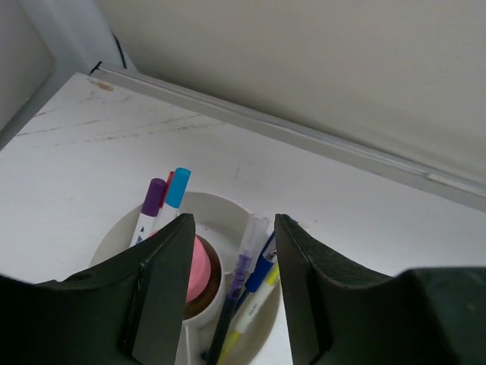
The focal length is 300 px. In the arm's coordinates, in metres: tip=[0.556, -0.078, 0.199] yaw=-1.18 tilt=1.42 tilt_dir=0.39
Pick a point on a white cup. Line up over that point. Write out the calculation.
White cup: at (220, 204)
Going straight down, the gripper lands at: (234, 264)
Gap right in the image ≈ -0.013 m
Gap up in the image ≈ 0.055 m
Image right, in the arm's axes = (cos(yaw), sin(yaw)) = (cos(-1.18), sin(-1.18)) = (0.381, -0.925)
Image up, in the arm's axes = (-sin(yaw), cos(yaw)) = (0.925, 0.381)
Move = gap right * image right + gap up * image up = -0.013 * (0.381, -0.925) + 0.055 * (0.925, 0.381) = (0.046, 0.033) m
New position = tip + move = (0.556, -0.078) + (0.046, 0.033) = (0.602, -0.045) m
Distance to move = sqrt(0.046^2 + 0.033^2) = 0.057 m
Already lined up (within 0.02 m)? 0.057 >= 0.02, so no
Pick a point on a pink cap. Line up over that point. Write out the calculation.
Pink cap: at (202, 267)
Going straight down, the gripper lands at: (234, 264)
Gap right in the image ≈ -0.018 m
Gap up in the image ≈ -0.014 m
Image right, in the arm's axes = (cos(yaw), sin(yaw)) = (cos(-1.18), sin(-1.18)) = (0.381, -0.925)
Image up, in the arm's axes = (-sin(yaw), cos(yaw)) = (0.925, 0.381)
Move = gap right * image right + gap up * image up = -0.018 * (0.381, -0.925) + (-0.014) * (0.925, 0.381) = (-0.020, 0.011) m
New position = tip + move = (0.556, -0.078) + (-0.020, 0.011) = (0.536, -0.067) m
Distance to move = sqrt((-0.020)^2 + 0.011^2) = 0.023 m
Already lined up (within 0.02 m)? 0.023 >= 0.02, so no
